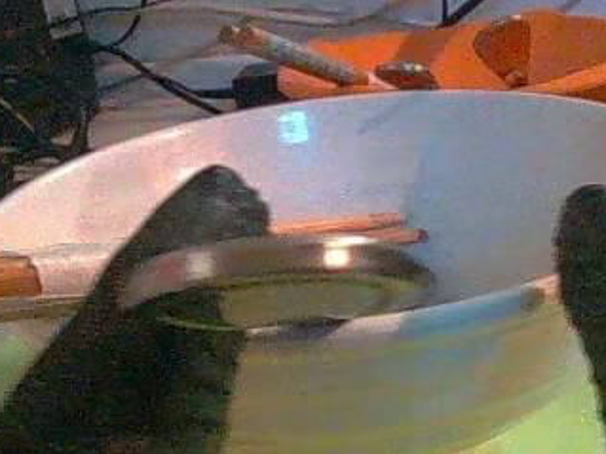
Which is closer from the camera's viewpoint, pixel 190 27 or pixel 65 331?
pixel 65 331

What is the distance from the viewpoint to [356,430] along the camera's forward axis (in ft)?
0.445

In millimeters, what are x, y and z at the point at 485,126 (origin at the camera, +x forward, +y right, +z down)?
(232, 56, -31)

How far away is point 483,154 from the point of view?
0.761 ft

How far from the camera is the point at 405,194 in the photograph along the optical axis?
0.789 feet

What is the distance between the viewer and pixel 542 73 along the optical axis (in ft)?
1.360

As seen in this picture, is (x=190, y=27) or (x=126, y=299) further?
(x=190, y=27)

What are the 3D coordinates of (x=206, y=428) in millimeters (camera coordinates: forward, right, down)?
(80, -10, 20)

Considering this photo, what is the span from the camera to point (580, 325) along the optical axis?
3.73 inches

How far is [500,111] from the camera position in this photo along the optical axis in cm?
22.9

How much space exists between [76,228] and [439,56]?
0.281 m

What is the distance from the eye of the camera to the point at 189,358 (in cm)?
7.7

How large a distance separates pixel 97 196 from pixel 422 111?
103 mm

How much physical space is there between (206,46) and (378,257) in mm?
541

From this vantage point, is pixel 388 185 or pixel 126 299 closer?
pixel 126 299

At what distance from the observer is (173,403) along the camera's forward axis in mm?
74

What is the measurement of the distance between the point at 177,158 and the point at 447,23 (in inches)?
11.61
